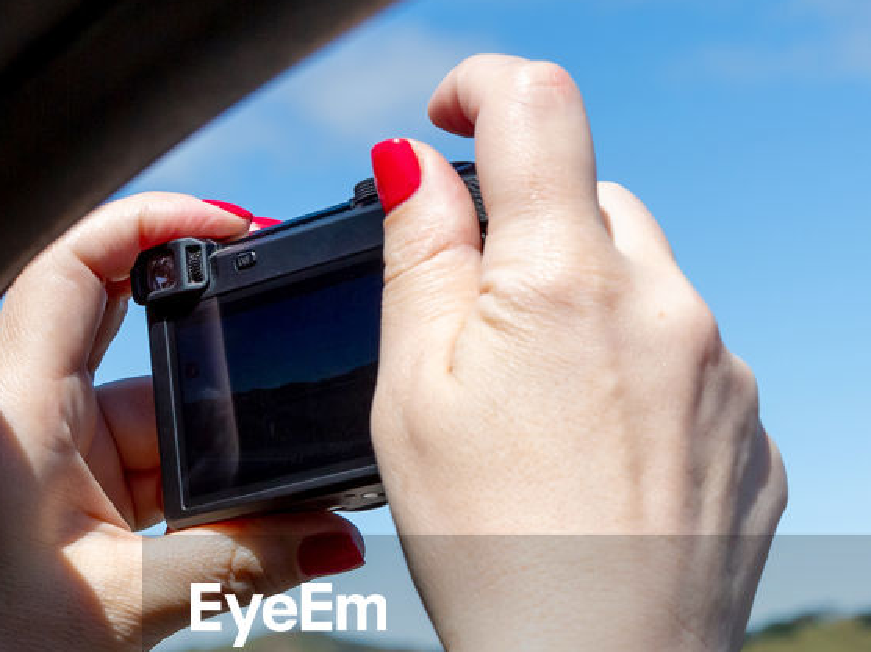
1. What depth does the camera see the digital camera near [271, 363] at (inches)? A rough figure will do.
about 19 inches
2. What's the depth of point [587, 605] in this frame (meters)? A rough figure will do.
about 0.32 meters
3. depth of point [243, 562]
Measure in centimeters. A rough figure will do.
about 47 centimeters
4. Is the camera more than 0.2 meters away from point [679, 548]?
yep
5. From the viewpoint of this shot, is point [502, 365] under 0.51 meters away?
yep
